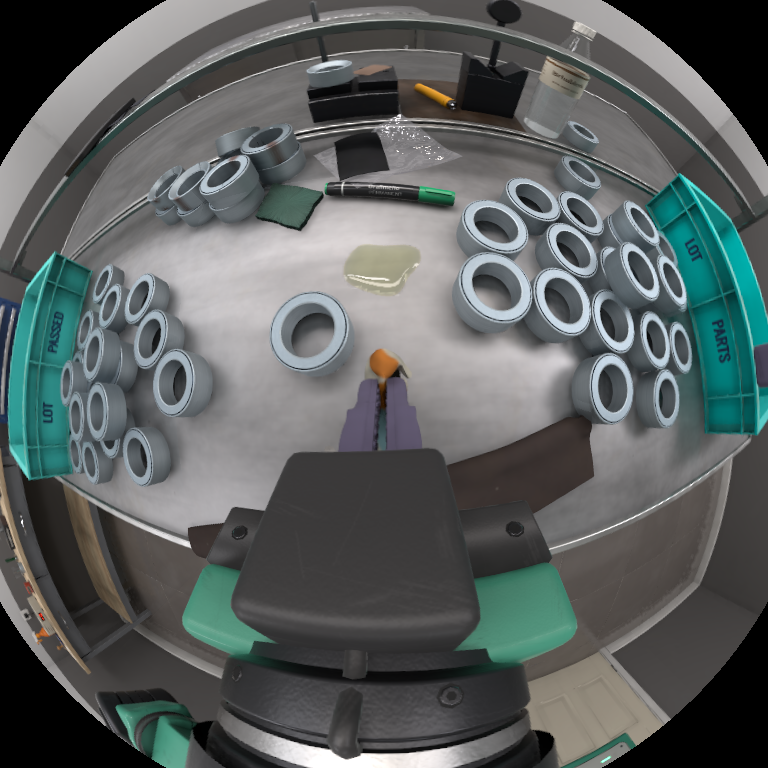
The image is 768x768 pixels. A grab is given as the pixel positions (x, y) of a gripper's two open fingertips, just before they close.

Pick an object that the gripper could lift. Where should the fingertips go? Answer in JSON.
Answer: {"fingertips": [[379, 212], [386, 178]]}

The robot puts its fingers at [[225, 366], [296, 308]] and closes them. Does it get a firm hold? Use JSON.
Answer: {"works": false, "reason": "finger_hits_object"}

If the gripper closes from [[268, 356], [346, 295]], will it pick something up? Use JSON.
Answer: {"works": true}

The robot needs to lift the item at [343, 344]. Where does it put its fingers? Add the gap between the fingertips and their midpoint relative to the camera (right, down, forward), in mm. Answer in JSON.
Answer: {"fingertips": [[282, 376], [350, 300]], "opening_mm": 89, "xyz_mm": [-59, -40, 222]}

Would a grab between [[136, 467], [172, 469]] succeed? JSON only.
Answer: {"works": true}

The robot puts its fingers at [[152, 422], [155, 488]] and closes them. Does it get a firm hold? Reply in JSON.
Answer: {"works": true}

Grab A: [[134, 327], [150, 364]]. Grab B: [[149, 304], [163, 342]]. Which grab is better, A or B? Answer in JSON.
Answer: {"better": "B", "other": "finger_hits_object"}

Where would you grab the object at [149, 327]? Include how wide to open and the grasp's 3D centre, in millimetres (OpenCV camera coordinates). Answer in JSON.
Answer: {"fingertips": [[151, 373], [177, 311]], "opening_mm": 80, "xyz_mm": [-255, -48, 231]}

